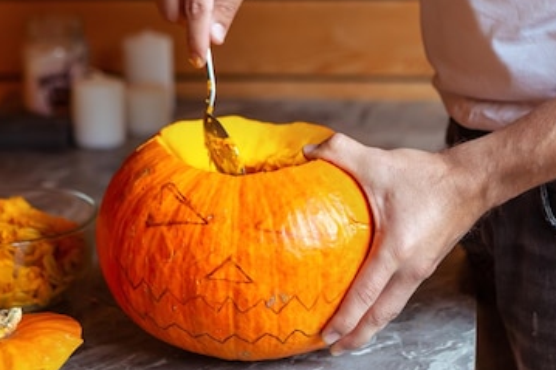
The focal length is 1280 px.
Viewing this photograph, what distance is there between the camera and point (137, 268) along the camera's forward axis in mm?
1062

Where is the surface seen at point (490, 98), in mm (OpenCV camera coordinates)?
(193, -79, 1158)

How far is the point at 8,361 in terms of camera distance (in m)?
1.03

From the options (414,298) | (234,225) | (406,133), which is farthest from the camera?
(406,133)

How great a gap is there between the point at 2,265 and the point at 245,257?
0.27 meters

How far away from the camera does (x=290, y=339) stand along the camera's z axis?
3.46 feet

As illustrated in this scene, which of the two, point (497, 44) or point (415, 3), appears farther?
point (415, 3)

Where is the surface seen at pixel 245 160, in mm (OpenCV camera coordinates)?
(-30, -23, 1159)

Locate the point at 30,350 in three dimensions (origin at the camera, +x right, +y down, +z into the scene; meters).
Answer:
(-0.20, 0.14, 1.05)

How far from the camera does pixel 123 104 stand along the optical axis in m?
1.84

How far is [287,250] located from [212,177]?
9 centimetres

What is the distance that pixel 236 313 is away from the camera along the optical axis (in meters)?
1.03

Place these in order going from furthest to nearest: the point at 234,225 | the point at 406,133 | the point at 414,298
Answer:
the point at 406,133 → the point at 414,298 → the point at 234,225

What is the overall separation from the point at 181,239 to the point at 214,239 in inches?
1.1

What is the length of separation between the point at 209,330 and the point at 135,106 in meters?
0.87

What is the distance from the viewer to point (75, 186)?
5.47 feet

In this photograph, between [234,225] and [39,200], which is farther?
[39,200]

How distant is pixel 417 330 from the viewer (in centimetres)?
118

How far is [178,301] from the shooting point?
1042 millimetres

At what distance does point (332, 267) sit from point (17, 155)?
0.88 m

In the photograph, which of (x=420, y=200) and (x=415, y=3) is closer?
(x=420, y=200)

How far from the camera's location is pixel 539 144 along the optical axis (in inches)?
40.3

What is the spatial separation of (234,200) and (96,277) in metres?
0.32
